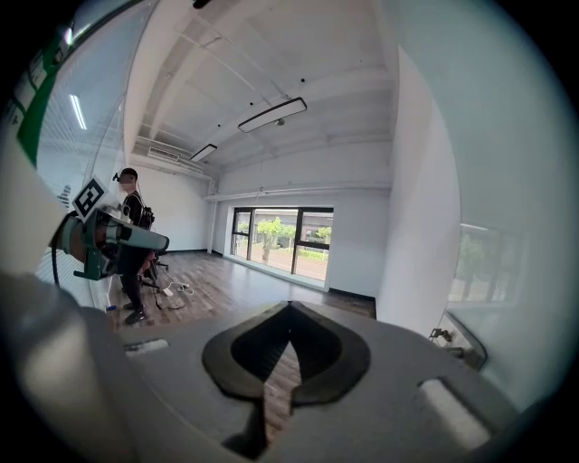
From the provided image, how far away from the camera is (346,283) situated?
7.993 feet

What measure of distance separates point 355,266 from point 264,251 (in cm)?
240.3

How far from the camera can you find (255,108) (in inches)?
79.87

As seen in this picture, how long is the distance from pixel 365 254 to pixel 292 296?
151.4 centimetres

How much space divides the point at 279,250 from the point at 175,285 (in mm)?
2428

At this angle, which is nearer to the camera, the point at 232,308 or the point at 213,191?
the point at 232,308

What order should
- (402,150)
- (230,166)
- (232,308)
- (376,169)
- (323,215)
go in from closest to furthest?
(402,150), (232,308), (376,169), (323,215), (230,166)

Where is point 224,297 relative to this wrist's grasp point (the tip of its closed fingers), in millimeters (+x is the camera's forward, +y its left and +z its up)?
(1819, 1066, -1004)

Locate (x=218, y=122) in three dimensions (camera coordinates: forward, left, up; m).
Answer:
(2.399, 1.680, 2.499)

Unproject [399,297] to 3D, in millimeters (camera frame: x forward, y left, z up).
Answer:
(844, -839, -518)

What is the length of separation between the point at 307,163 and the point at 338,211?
1.34 m

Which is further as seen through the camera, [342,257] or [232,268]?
[232,268]

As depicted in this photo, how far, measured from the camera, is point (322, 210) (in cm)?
299.8

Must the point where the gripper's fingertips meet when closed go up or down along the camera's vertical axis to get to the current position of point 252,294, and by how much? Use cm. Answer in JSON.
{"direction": "down", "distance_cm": 103.3}

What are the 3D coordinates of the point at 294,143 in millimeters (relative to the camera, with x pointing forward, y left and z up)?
(2951, -57, 2134)

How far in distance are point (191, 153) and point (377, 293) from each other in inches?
238.58

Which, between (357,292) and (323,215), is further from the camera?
(323,215)

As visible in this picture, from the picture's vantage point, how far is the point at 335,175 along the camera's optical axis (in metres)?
2.60

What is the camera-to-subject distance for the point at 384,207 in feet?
7.12

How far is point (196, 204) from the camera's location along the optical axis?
416.9 centimetres

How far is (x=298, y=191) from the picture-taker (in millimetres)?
2753

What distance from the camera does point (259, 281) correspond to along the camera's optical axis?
2.77 metres

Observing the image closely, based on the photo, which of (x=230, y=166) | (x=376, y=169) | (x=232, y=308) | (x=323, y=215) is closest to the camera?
(x=232, y=308)

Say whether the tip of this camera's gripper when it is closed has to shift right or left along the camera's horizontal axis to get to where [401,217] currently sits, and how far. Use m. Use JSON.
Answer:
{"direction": "right", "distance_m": 1.160}

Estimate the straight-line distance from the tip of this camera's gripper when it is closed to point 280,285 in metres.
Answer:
2.83

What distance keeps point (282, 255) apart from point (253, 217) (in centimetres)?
149.8

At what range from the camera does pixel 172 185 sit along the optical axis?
3.44 metres
